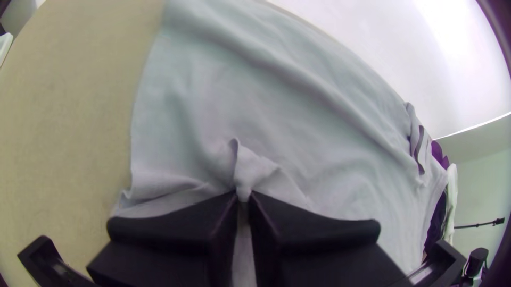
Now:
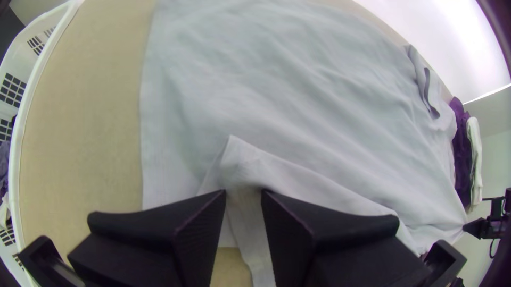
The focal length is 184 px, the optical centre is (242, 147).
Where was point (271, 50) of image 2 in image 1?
[176, 162]
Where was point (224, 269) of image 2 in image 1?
out of view
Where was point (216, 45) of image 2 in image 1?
[101, 156]
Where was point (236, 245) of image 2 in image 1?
out of view
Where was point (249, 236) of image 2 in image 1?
out of view
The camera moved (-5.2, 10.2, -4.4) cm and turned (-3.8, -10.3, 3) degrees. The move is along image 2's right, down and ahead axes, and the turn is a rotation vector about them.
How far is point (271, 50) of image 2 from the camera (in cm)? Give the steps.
Match in image 1: (176, 162)
Lens distortion: too large to triangulate
Depth ≈ 16.6 cm
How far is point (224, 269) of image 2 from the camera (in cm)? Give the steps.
Match in image 1: out of view, so can't triangulate
Depth ≈ 13.1 cm
